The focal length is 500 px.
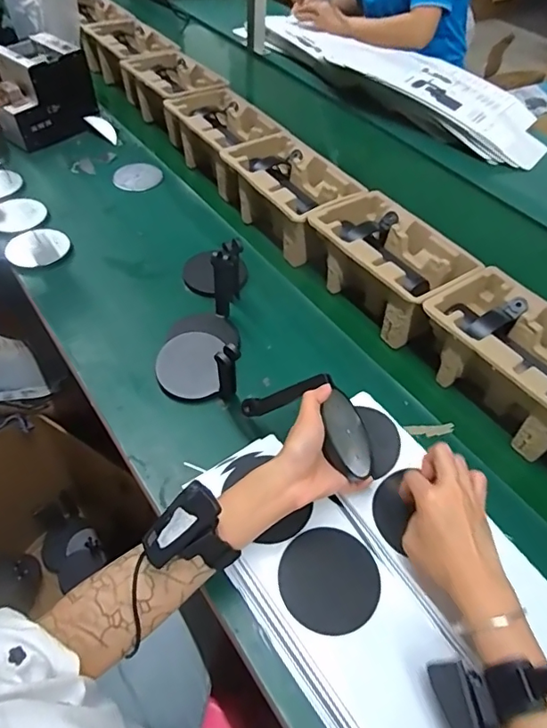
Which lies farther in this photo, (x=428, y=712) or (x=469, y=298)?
(x=469, y=298)

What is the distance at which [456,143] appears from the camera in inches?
44.30

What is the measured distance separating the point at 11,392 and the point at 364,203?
716 mm

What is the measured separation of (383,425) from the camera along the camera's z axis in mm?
588

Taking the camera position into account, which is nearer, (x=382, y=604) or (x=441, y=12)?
(x=382, y=604)

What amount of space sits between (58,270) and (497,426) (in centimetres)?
69.2

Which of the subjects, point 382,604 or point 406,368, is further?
point 406,368

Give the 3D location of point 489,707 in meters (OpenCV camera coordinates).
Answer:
(0.161, 0.256, 0.371)

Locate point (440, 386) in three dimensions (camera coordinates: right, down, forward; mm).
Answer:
(230, 31, 683)

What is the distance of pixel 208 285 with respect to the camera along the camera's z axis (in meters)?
0.764

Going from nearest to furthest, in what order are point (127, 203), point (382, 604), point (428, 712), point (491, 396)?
point (428, 712)
point (382, 604)
point (491, 396)
point (127, 203)

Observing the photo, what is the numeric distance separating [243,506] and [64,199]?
718 millimetres

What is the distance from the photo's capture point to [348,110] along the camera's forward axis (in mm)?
1310

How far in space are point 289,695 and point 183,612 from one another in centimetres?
28.3

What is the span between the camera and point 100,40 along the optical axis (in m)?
1.146

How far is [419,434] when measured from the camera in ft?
2.046

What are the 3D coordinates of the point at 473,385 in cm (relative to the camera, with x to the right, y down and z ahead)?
(26.8, 2.9, 66.7)

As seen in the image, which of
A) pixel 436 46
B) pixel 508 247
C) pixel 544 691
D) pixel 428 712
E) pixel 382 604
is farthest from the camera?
pixel 436 46

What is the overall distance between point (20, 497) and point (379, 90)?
1279 millimetres

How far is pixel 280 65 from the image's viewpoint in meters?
1.413

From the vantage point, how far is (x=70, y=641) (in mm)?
408

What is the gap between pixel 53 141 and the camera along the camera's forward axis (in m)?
1.029

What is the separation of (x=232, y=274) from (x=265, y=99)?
3.419 feet
